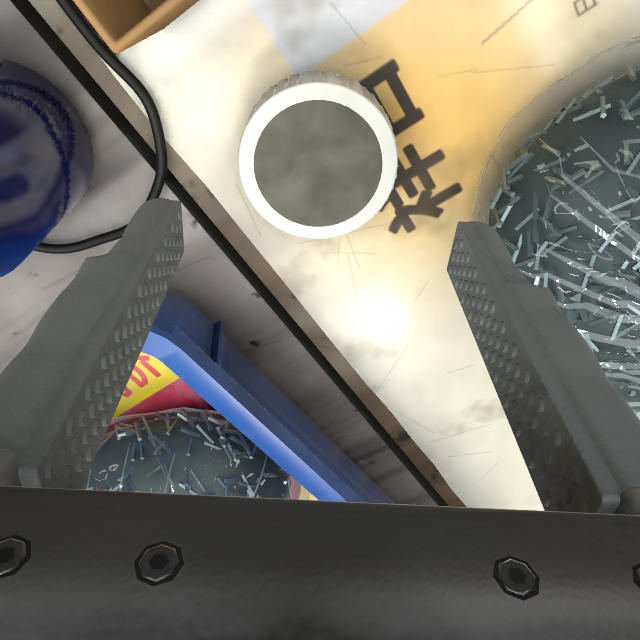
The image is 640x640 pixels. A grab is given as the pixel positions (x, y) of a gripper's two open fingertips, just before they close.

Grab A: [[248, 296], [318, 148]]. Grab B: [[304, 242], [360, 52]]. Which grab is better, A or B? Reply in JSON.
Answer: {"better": "B", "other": "finger_hits_object"}

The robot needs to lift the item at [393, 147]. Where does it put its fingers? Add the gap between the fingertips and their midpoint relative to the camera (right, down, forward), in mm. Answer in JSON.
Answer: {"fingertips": [[216, 154], [419, 152]], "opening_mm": 90, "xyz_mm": [-1, -74, 244]}

